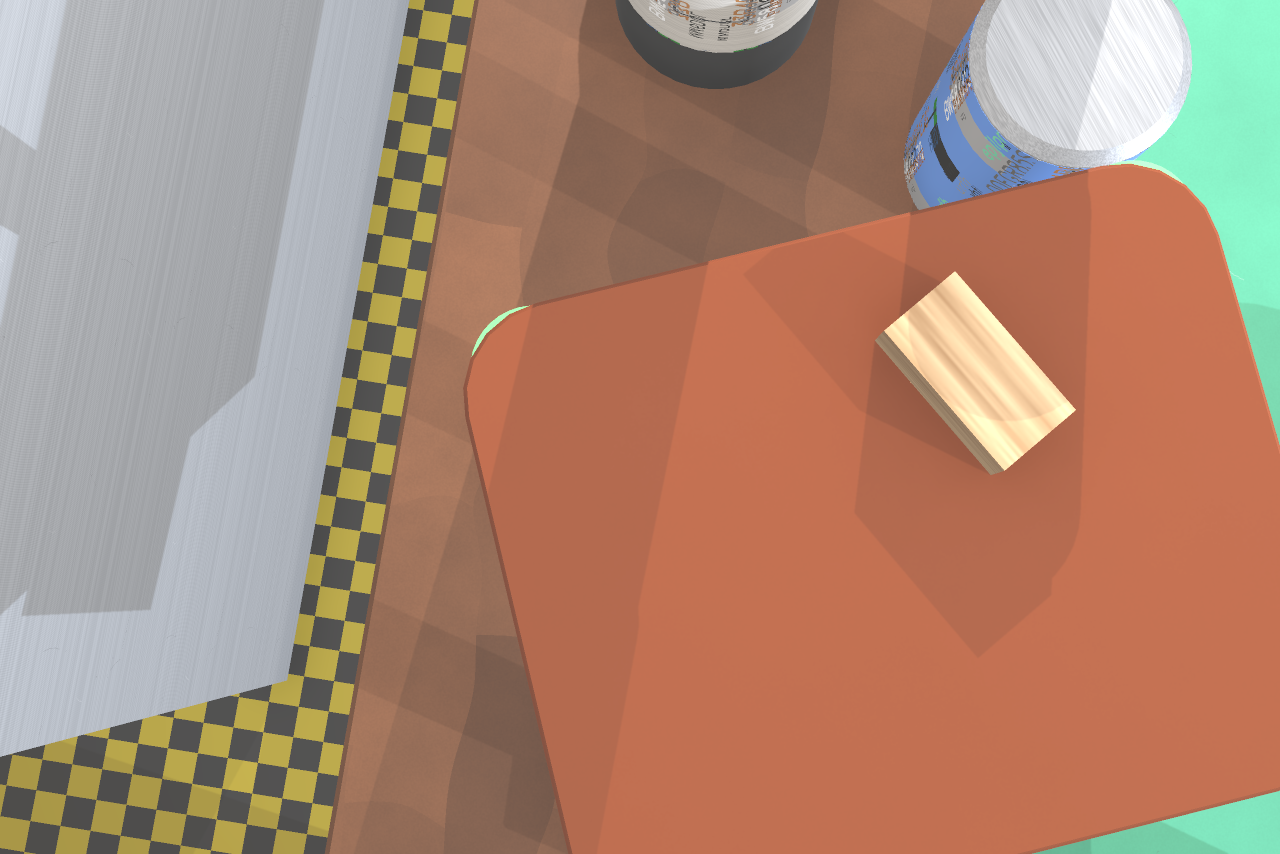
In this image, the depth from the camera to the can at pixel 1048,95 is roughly 45.4 cm.
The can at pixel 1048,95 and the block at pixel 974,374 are 14.4 cm apart.
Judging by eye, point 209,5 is 87.0 cm from the camera.
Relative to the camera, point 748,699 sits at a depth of 35.2 cm.
